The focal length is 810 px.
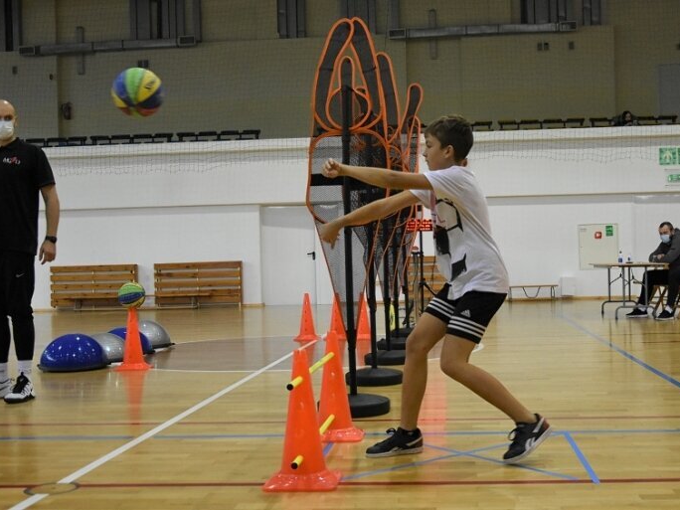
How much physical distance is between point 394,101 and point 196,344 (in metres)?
4.46

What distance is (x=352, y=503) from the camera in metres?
3.07

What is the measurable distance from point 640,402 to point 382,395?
5.61ft

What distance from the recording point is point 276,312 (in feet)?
54.5

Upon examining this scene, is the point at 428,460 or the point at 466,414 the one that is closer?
the point at 428,460

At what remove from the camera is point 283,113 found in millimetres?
21805

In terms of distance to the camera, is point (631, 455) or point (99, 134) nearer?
point (631, 455)

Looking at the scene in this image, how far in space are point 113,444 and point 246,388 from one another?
201 cm

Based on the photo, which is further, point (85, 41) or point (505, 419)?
point (85, 41)

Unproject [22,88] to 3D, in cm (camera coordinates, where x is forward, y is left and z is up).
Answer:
(2280, 890, 465)

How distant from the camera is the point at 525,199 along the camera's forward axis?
18.8 meters

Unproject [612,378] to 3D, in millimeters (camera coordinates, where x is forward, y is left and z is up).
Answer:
(6252, -2119, -957)

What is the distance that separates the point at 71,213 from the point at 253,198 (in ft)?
15.0

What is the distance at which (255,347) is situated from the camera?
9437mm

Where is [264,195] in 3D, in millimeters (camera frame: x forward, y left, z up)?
(19199, 1778, 1414)

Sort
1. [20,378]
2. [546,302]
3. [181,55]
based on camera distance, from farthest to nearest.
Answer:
[181,55]
[546,302]
[20,378]

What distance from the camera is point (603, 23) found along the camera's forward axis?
2156 centimetres

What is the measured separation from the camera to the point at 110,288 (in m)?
19.5

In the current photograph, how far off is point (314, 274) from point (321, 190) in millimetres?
14064

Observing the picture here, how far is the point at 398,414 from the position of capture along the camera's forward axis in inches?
194

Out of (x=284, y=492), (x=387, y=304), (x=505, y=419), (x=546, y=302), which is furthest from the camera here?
(x=546, y=302)

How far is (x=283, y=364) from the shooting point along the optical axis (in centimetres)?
766

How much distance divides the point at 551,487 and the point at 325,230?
1.44 m
